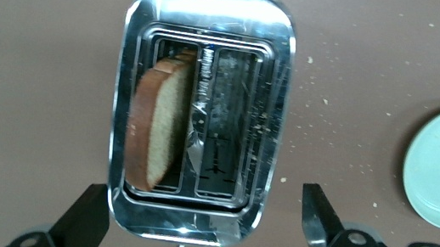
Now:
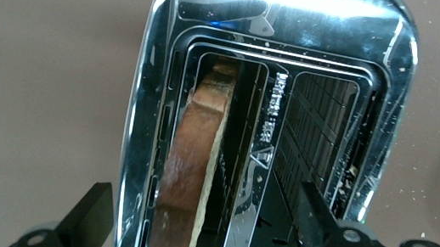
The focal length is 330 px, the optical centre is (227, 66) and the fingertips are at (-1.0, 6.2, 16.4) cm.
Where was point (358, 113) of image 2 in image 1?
[261, 74]
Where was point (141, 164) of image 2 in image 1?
[123, 113]
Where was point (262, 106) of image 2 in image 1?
[198, 72]
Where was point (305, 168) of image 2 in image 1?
[234, 115]
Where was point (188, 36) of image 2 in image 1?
[150, 29]
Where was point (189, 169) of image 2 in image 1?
[146, 100]
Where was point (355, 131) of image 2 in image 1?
[261, 86]
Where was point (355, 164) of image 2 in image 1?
[265, 110]
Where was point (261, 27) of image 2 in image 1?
[193, 21]
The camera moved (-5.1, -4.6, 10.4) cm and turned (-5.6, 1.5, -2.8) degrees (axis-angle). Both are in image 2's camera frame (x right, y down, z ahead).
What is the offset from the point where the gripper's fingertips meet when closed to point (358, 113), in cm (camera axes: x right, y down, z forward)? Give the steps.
Match in image 1: (261, 74)
Lens distortion: small
Without the rotation = (261, 74) rotated by (5.6, -1.5, 2.8) degrees = (253, 43)
Parallax in x = 253 - 358 = -105 px
Pixels from centre = 253 - 227 = 26 px
Depth = (focal length * move right - pixels from centre * move ahead) / parallax = (330 * (-5.1) - 26 * 10.4) / (-105) = (-1683 - 270.4) / (-105) = -1953.4 / (-105) = 18.6 cm
Right of the camera = (x - centre x) * depth / focal length = (358 - 227) * 18.6 / 330 = 7.4 cm
Down from the camera = (y - centre y) * depth / focal length = (113 - 66) * 18.6 / 330 = 2.6 cm
Offset = (right, down, depth) - fingertips = (7.4, 2.6, 18.6) - (-1.0, 6.2, 16.4) = (8.4, -3.6, 2.2) cm
Is that point where the fingertips would close? no
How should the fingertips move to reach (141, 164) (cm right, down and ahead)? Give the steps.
Match in image 1: (123, 113)
Lens distortion: small
Without the rotation = (123, 113) rotated by (5.6, -1.5, 2.8) degrees = (113, 75)
Parallax in y = 75 - 164 = -89 px
Pixels from centre = 75 - 66 = 9 px
Depth = (focal length * move down - pixels from centre * move ahead) / parallax = (330 * (-4.6) - 9 * 10.4) / (-89) = (-1518 - 93.6) / (-89) = -1611.6 / (-89) = 18.1 cm
Right of the camera = (x - centre x) * depth / focal length = (141 - 227) * 18.1 / 330 = -4.7 cm
Down from the camera = (y - centre y) * depth / focal length = (164 - 66) * 18.1 / 330 = 5.4 cm
Offset = (right, down, depth) - fingertips = (-4.7, 5.4, 18.1) - (-1.0, 6.2, 16.4) = (-3.7, -0.8, 1.7) cm
Is that point where the fingertips would close? no
